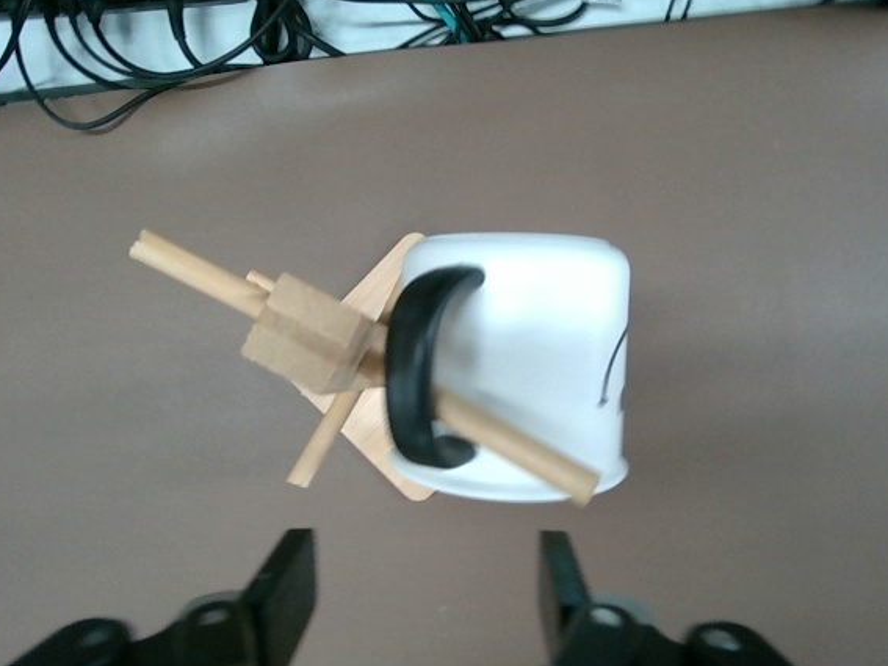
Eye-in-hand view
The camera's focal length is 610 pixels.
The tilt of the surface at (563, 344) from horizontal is 8°.
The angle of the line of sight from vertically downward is 5°.
